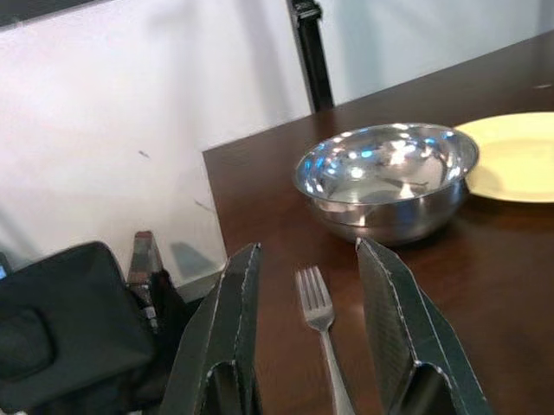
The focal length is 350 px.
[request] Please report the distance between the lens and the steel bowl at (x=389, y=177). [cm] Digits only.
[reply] 35.9
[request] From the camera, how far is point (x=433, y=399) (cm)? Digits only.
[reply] 6.5
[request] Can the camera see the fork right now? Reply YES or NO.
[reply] YES
